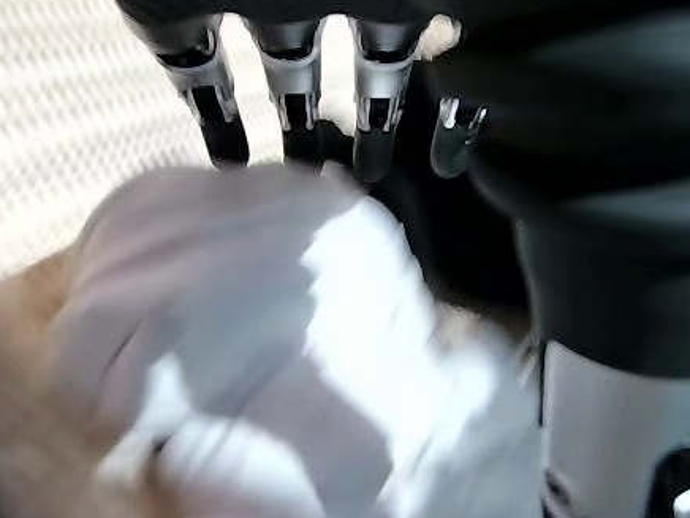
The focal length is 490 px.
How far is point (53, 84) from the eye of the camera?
21.4 cm

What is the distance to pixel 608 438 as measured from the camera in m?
0.077

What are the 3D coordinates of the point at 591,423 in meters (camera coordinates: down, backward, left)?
(0.026, -0.077, -0.038)

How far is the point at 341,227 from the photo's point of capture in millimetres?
141

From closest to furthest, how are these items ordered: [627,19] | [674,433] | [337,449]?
[627,19] → [674,433] → [337,449]

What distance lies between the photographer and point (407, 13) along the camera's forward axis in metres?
0.077

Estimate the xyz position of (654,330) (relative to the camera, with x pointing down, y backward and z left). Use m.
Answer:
(0.009, -0.064, -0.038)

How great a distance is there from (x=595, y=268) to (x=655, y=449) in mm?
34

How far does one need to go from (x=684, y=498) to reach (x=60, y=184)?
22.3cm

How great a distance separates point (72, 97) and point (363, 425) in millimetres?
192

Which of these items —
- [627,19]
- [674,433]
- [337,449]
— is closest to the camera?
[627,19]

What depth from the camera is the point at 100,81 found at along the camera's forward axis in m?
0.227

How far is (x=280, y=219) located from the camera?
5.39 inches

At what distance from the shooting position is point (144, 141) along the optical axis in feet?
0.750

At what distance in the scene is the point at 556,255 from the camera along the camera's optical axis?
2.52 inches

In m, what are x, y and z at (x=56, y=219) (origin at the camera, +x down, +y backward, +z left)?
(-0.016, -0.196, 0.117)

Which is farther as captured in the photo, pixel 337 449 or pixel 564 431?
pixel 337 449

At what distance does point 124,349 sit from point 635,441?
0.354 ft

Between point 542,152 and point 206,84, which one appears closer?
point 542,152

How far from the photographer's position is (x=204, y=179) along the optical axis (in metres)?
0.139

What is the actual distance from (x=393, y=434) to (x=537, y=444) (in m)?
0.061

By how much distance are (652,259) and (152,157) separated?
0.215 metres

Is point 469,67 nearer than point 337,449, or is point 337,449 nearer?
point 469,67
